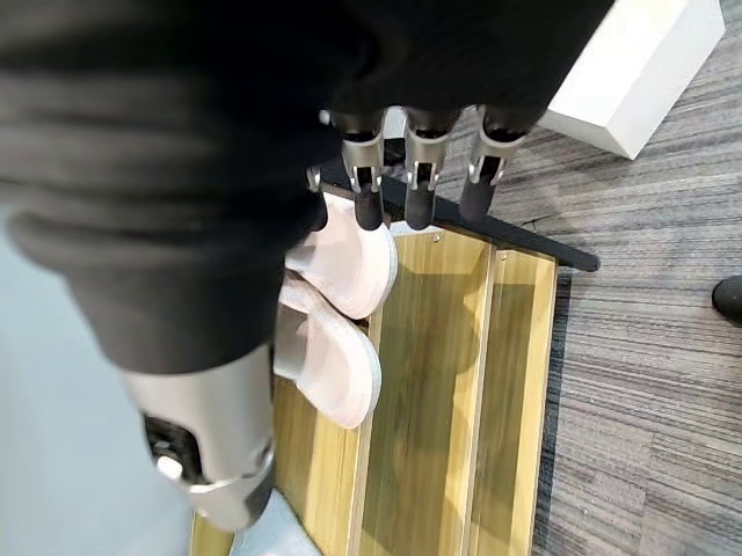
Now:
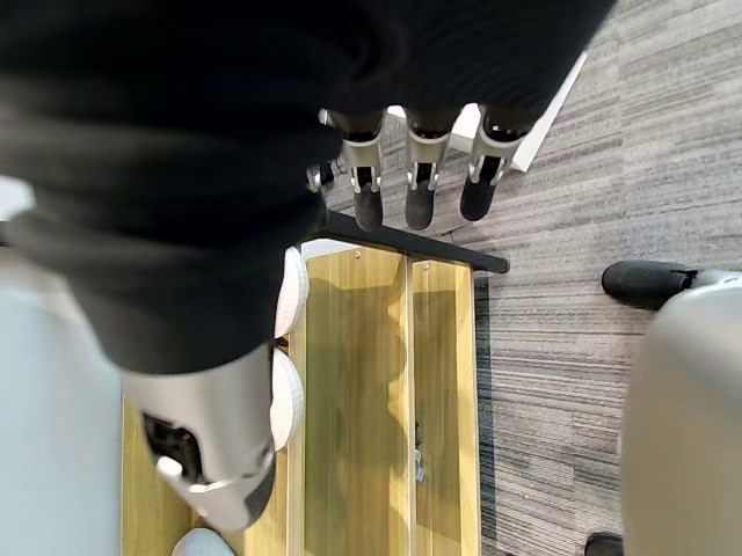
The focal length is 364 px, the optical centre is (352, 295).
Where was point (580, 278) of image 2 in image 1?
[685, 286]
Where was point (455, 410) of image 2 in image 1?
[519, 411]
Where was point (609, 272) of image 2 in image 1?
[723, 287]
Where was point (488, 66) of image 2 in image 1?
on the gripper
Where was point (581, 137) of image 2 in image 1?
[708, 124]
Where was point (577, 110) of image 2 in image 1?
[707, 93]
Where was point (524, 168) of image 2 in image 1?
[632, 155]
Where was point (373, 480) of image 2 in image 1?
[428, 468]
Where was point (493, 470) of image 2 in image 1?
[551, 478]
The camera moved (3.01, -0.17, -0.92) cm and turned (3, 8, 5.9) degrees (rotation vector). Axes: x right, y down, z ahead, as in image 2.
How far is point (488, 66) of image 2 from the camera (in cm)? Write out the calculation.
Match in image 1: it moves with the camera, so can't triangulate
Depth by eye ≈ 6.0 cm
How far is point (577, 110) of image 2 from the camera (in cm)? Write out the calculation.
Match in image 1: (707, 93)
Lens distortion: too large to triangulate
Depth by eye ≈ 59.9 cm
